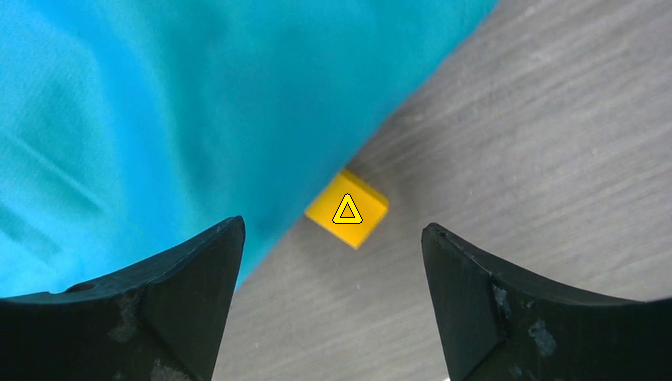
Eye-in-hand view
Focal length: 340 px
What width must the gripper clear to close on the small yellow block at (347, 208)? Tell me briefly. The small yellow block at (347, 208): about 1.1 inches.
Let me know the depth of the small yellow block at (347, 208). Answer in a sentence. The camera is 6.0 inches from the small yellow block at (347, 208).
